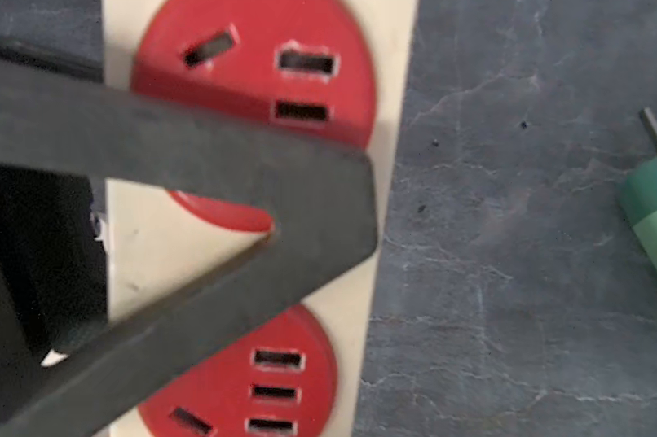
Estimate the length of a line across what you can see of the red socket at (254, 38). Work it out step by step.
Actual size ≈ 3.2 cm
Edges: (155, 14), (373, 68)
Size in the image = √((373 - 155)² + (68 - 14)²) = 225 px
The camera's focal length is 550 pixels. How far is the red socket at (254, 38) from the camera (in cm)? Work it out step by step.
Depth = focal length · actual size / size in the image = 550 · 3.2 / 225 = 7.8 cm
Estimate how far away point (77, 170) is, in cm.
6.7
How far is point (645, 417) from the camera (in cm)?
17.7
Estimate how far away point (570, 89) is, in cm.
19.4
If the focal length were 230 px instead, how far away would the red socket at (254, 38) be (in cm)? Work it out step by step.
Depth = focal length · actual size / size in the image = 230 · 3.2 / 225 = 3.3 cm
